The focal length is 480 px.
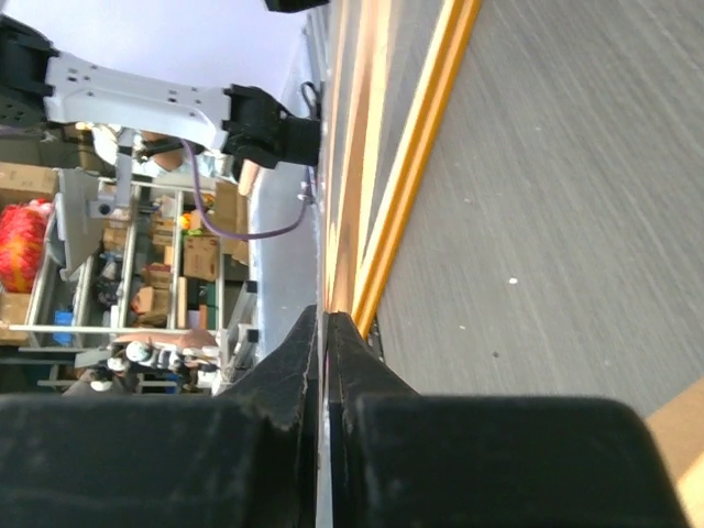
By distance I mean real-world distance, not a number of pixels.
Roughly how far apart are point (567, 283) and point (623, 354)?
5.0 cm

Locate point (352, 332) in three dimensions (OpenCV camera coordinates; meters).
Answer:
(0.000, 0.017, 0.121)

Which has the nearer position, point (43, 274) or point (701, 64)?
point (701, 64)

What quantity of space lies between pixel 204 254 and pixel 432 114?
4.04 metres

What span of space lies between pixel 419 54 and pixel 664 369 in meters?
0.35

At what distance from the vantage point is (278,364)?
0.10 m

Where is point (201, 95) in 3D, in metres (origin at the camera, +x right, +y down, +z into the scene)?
(-0.182, -0.204, 0.567)

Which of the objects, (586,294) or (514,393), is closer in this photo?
(586,294)

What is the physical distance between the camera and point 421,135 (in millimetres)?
416

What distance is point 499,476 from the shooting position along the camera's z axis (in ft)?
0.10

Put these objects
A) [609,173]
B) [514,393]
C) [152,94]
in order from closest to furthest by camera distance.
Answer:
1. [609,173]
2. [514,393]
3. [152,94]

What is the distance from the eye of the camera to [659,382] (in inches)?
8.56

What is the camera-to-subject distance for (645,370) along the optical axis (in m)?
0.22

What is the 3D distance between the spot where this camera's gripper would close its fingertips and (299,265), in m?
0.61

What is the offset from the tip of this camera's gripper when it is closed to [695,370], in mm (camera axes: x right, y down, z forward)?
(153, 27, 54)

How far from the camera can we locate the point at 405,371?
16.90 inches

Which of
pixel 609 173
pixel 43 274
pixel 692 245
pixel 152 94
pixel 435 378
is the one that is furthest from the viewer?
pixel 43 274

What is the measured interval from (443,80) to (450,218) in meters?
0.11

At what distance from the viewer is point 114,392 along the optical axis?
980 millimetres

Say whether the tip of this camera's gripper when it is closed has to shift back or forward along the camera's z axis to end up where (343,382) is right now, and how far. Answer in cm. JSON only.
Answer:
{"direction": "back", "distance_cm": 6.1}

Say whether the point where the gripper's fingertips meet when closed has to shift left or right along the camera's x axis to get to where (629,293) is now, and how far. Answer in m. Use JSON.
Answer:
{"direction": "right", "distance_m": 0.143}

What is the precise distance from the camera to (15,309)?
350.4 cm

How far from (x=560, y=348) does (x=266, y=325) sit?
71.1 centimetres

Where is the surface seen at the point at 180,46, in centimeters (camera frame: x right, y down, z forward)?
(-30.6, -38.8, 83.5)

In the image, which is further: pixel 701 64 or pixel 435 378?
pixel 435 378

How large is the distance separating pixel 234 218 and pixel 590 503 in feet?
11.15

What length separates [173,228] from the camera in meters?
4.19
